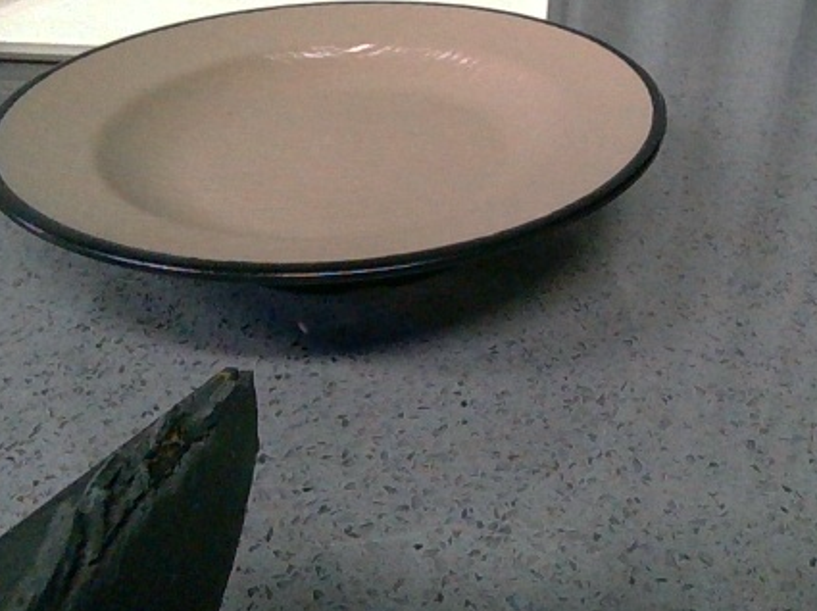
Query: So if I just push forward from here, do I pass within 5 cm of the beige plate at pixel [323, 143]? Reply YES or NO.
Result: NO
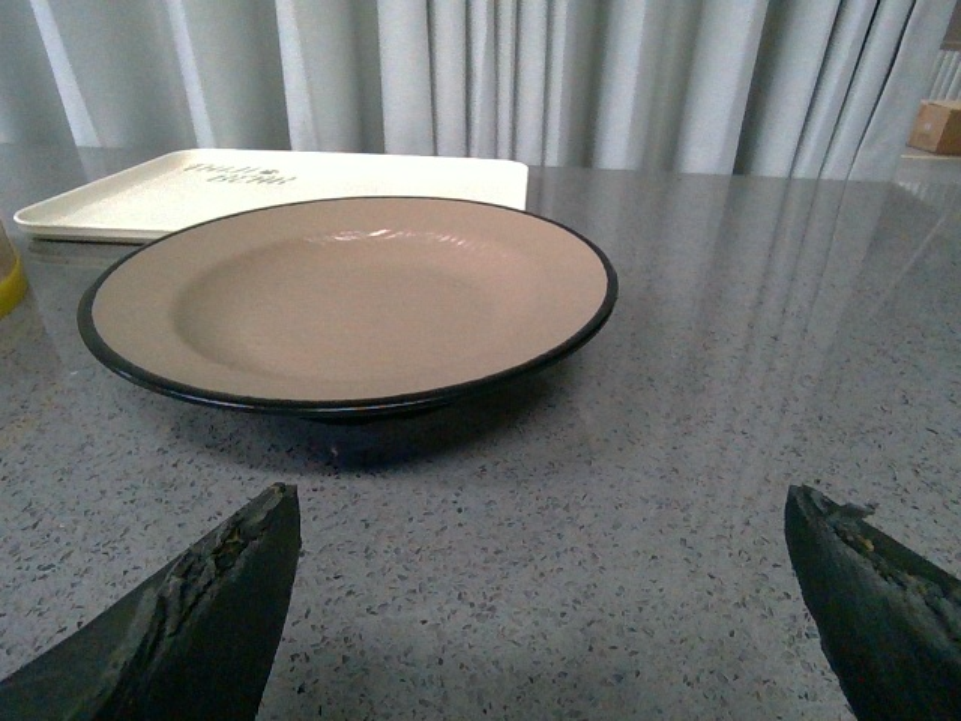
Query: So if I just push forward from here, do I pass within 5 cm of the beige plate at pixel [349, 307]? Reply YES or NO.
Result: NO
